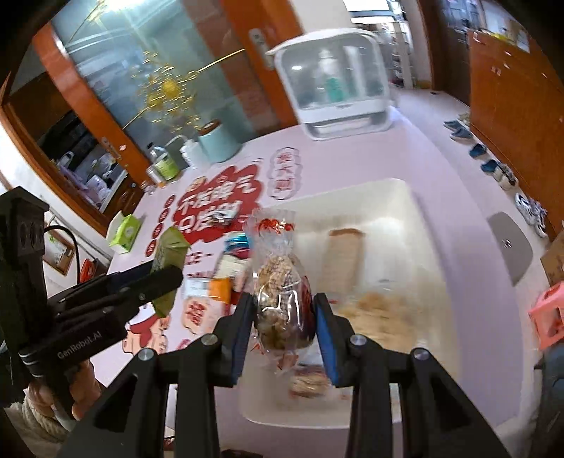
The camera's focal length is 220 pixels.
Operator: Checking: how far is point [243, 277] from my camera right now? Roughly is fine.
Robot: 15 inches
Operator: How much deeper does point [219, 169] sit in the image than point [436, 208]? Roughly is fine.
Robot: 14 inches
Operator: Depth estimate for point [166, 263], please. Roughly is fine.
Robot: 6 inches
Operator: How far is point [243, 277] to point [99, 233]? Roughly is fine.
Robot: 58 inches
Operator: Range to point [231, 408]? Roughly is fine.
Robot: 10 inches
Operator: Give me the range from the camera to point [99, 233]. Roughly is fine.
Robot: 45 inches
